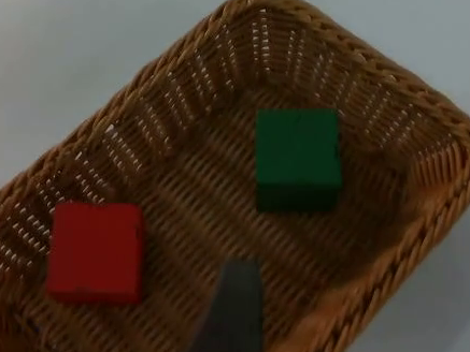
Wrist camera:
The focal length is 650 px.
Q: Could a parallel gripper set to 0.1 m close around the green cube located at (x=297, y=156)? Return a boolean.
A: true
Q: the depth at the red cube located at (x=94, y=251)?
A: Estimated at 36.0 cm.
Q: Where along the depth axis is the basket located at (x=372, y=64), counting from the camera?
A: It's roughly 40.4 cm from the lens.
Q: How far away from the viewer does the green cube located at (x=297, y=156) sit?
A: 38.0 cm from the camera.
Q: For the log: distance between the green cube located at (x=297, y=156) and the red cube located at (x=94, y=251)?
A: My estimate is 12.7 cm.
